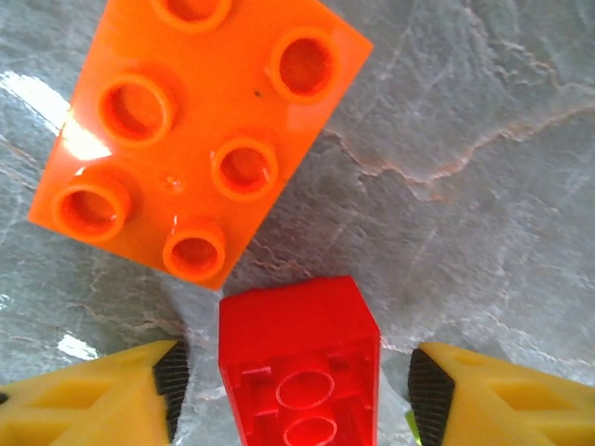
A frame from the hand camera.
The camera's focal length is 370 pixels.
Suppose a sheet of paper hides the photo's right half. Would most of the orange lego near (203, 99) be hidden? No
If tape were laid horizontally from the left edge of the picture, which would it reach using less tape, the small red lego near (300, 344) or the orange lego near (203, 99)? The orange lego
